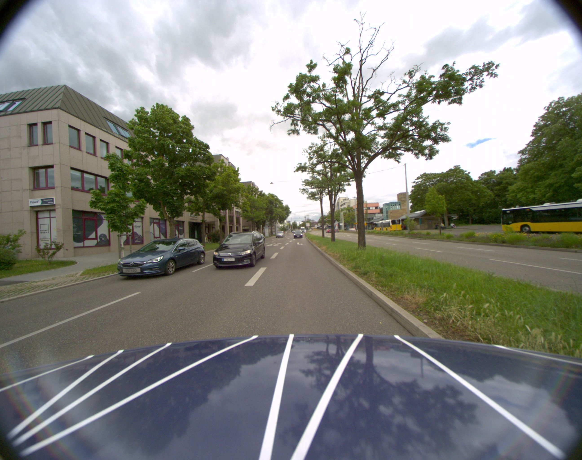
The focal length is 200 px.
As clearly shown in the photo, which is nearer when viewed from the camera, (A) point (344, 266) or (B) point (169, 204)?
(A) point (344, 266)

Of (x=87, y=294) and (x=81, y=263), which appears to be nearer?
(x=87, y=294)

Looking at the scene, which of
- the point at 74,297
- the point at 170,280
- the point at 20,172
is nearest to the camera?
the point at 74,297

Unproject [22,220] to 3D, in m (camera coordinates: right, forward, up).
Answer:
(-20.29, 15.36, 0.91)

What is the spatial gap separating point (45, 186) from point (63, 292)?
1932 cm

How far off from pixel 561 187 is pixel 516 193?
133 inches

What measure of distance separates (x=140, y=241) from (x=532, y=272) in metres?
29.0

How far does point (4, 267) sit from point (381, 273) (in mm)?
18153

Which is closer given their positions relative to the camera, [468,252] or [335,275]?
[335,275]

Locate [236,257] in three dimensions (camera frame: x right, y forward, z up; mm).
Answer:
(-2392, 8719, -1075)

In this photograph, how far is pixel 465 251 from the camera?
13.0 meters

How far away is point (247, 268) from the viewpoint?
964 cm

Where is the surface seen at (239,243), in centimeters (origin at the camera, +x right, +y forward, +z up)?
(-265, 1029, -56)

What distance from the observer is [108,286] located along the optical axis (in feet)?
23.5

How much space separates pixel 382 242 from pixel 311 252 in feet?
33.7

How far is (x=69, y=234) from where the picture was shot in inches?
606

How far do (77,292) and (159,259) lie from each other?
236cm

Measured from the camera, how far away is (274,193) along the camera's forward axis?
235 feet

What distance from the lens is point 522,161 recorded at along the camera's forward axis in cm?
2513

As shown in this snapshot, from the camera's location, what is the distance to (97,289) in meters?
6.73

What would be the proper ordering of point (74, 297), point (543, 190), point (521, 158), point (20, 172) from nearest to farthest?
1. point (74, 297)
2. point (20, 172)
3. point (543, 190)
4. point (521, 158)

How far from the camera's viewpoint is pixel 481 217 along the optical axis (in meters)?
57.6

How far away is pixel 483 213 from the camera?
57063 mm
